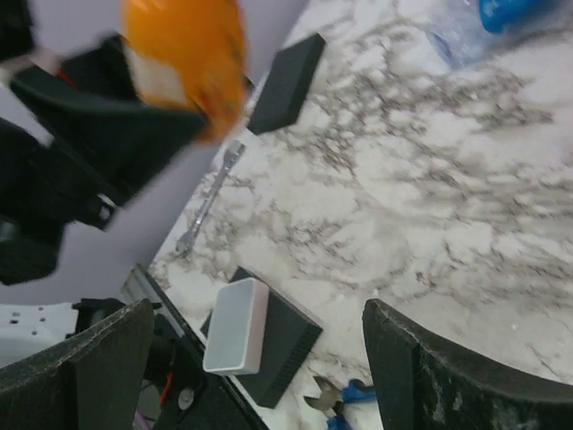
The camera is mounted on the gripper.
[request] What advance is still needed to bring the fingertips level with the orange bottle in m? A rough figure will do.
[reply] 0.13
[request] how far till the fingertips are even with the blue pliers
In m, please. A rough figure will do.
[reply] 0.06
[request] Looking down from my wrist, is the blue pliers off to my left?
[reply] no
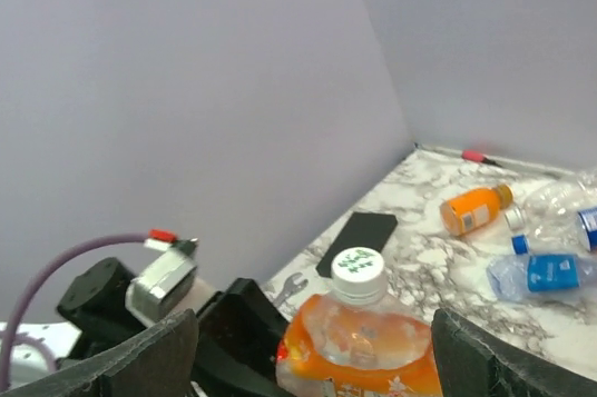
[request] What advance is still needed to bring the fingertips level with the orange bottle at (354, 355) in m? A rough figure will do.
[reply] 0.04
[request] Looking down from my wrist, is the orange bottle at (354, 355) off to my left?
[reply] no
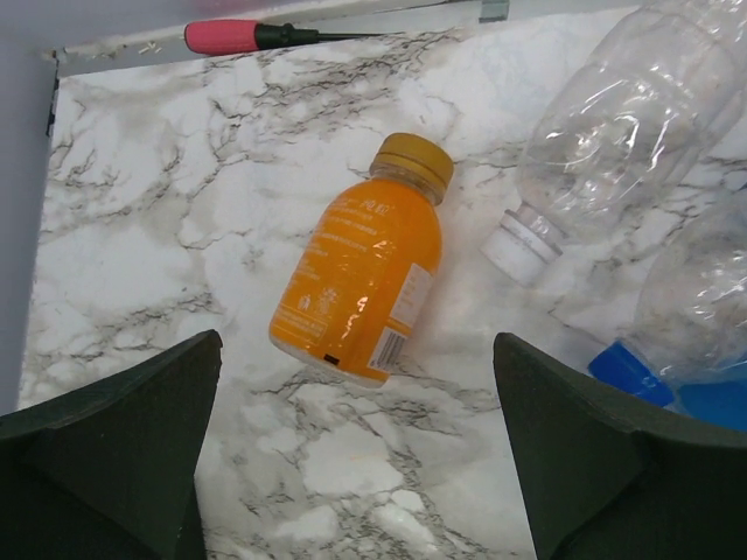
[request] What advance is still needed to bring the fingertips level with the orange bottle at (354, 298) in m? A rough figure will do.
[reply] 0.04
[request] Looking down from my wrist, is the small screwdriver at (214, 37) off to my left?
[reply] yes
